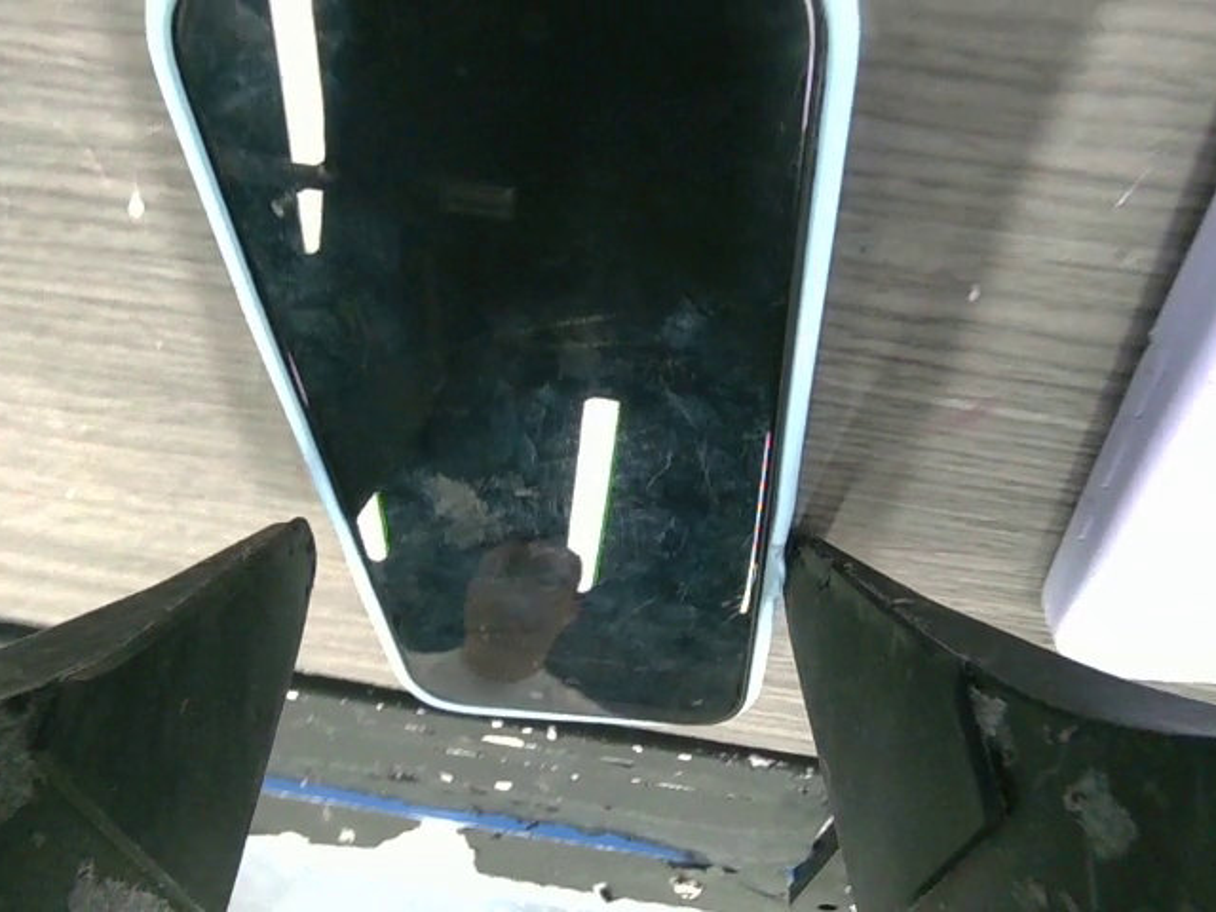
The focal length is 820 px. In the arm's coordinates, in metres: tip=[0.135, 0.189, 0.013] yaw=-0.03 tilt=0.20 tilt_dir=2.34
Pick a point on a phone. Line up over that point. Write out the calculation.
Phone: at (517, 181)
Where the gripper would land: (542, 551)
Gap right in the image ≈ -0.002 m
Gap up in the image ≈ 0.072 m
Image right, in the arm's axes = (cos(yaw), sin(yaw)) = (cos(-0.03), sin(-0.03)) = (1.000, -0.030)
Image up, in the arm's axes = (-sin(yaw), cos(yaw)) = (0.030, 1.000)
Move = gap right * image right + gap up * image up = -0.002 * (1.000, -0.030) + 0.072 * (0.030, 1.000) = (0.000, 0.072) m
New position = tip + move = (0.135, 0.189) + (0.000, 0.072) = (0.135, 0.261) m
Length of the move = sqrt(0.000^2 + 0.072^2) = 0.072 m
Lined up already (within 0.02 m)? 0.072 >= 0.02, so no
